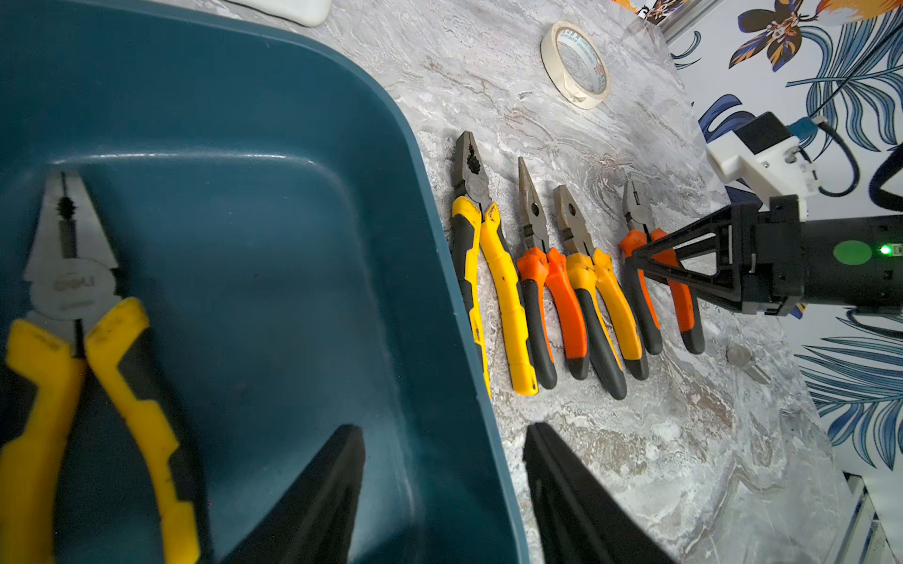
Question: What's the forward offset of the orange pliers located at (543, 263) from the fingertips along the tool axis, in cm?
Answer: Close to 13.9 cm.

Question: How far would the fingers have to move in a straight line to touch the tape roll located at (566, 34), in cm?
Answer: About 42.3 cm.

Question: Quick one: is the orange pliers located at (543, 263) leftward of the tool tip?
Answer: no

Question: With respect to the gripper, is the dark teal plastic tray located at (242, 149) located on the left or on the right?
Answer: Pretty sure it's left.

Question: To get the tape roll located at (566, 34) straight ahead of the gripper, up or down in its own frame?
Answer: Go up.

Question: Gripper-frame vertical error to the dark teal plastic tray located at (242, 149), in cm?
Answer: It's 6.6 cm up in the gripper's frame.

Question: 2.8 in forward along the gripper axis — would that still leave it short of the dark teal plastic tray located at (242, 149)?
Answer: yes

